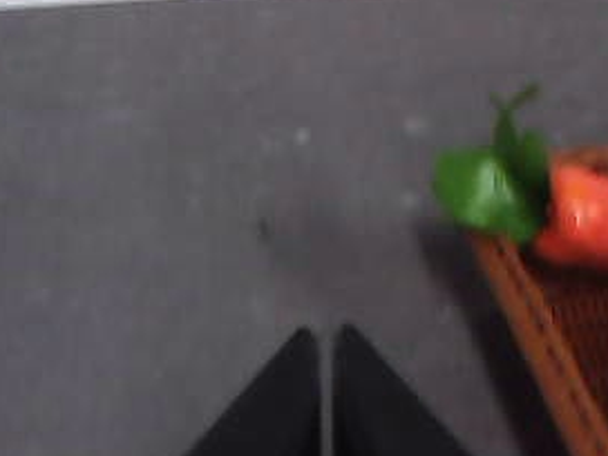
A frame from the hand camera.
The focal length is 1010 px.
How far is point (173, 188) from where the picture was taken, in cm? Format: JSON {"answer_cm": 54.8}
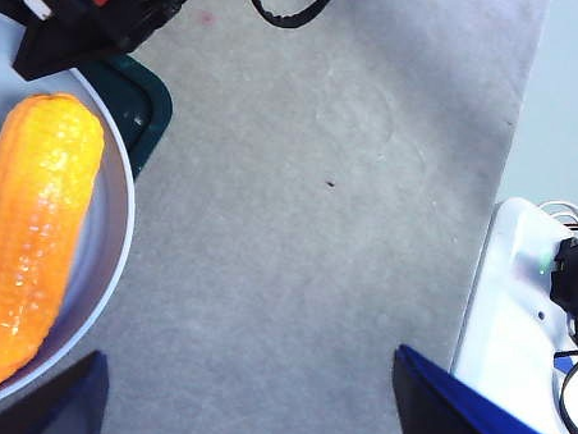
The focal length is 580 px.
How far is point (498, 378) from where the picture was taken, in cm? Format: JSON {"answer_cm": 40.4}
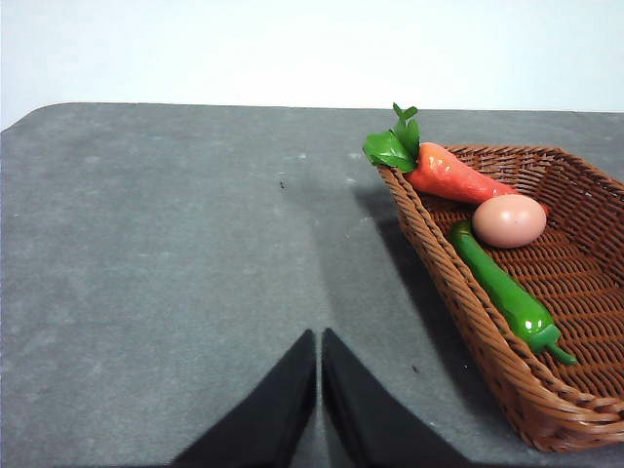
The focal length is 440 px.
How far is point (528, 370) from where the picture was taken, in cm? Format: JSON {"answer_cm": 19.4}
